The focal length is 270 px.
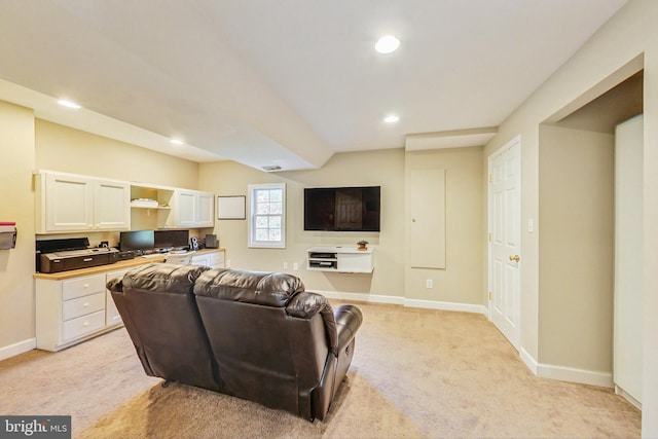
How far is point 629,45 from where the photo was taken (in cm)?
144

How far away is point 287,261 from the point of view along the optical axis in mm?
4898

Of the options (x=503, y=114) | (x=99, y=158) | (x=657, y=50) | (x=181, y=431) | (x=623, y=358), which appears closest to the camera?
(x=657, y=50)

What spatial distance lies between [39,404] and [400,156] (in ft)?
15.3

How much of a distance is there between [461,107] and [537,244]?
151 centimetres

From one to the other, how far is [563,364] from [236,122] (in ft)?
11.4

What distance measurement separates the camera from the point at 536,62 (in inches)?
77.8

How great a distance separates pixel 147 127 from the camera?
2.47 m

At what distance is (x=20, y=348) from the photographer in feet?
8.79

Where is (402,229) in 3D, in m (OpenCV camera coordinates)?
(1.18, 0.17, 4.28)

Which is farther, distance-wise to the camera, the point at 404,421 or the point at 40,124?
the point at 40,124

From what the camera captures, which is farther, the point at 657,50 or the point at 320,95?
the point at 320,95

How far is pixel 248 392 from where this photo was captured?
179 cm

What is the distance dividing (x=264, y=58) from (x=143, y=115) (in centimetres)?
115

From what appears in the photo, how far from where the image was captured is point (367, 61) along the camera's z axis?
1.96 metres

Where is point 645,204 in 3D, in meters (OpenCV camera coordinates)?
(1.61, -0.08, 1.35)

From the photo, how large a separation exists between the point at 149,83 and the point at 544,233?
3.23 meters

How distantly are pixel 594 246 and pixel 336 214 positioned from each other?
10.1 feet

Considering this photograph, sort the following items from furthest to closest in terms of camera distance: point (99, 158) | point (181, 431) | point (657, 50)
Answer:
point (99, 158) → point (181, 431) → point (657, 50)

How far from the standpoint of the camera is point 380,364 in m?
2.49

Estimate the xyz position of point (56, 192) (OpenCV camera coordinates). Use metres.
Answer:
(-3.00, -0.29, 2.92)

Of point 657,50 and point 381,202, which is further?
point 381,202

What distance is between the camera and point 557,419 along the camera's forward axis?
1.79 m
